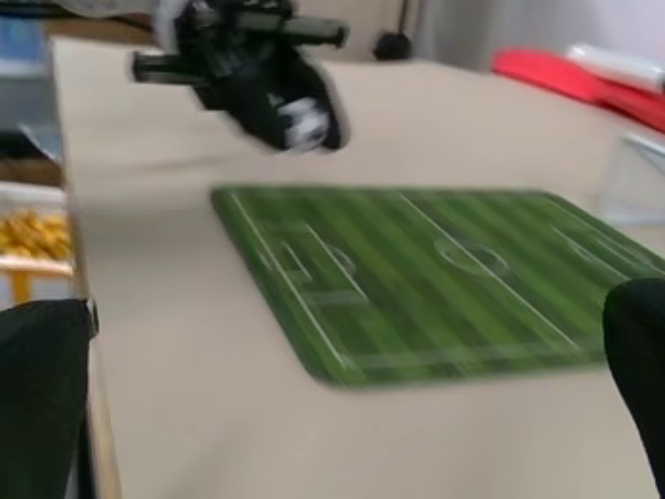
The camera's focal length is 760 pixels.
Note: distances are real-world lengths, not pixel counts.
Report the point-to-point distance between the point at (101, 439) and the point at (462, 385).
The straight-line distance between the point at (101, 439) and the point at (462, 385) is 124 mm.

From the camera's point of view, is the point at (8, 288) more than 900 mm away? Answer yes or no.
Yes

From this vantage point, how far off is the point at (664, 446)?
The point at (664, 446) has a depth from the camera of 88 mm.

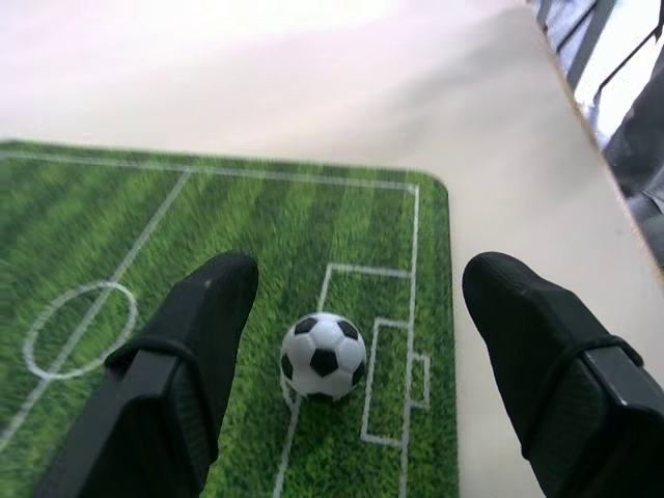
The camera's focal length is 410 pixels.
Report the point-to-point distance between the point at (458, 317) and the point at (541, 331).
The straight-line distance between the point at (458, 317) and the point at (541, 331) is 62 mm.

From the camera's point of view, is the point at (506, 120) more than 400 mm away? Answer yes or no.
No

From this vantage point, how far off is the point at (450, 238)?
The point at (450, 238) has a depth from the camera of 159 mm.

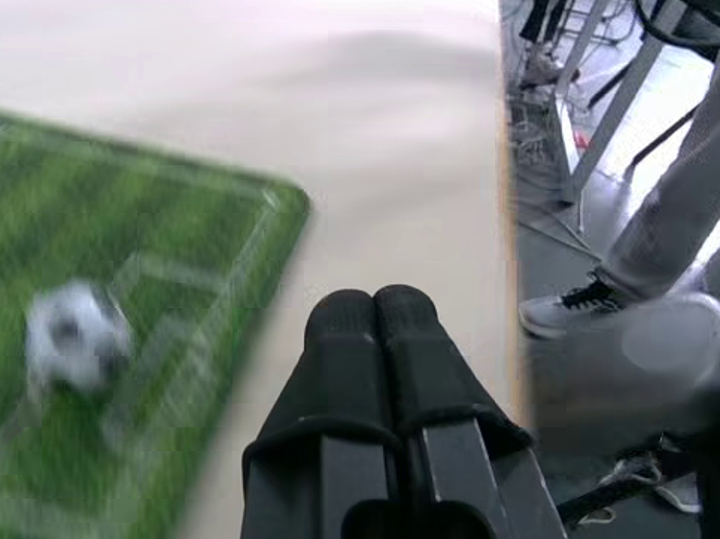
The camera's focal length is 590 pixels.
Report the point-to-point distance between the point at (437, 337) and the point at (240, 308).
The straight-line distance between the point at (437, 337) and the point at (240, 308) is 92 mm.

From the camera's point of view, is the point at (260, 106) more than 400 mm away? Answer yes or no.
No

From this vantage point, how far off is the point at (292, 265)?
The point at (292, 265) has a depth from the camera of 182 mm.

